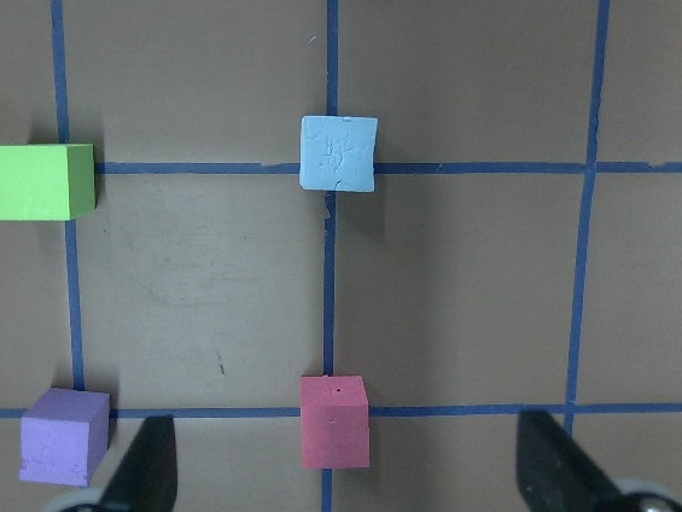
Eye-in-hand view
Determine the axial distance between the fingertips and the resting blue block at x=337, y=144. About 0.302 meters, forward only.
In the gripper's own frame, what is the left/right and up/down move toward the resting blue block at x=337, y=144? Go 0.016 meters right and 0.088 meters up.
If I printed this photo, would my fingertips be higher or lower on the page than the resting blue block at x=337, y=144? The fingertips are lower in the photo.
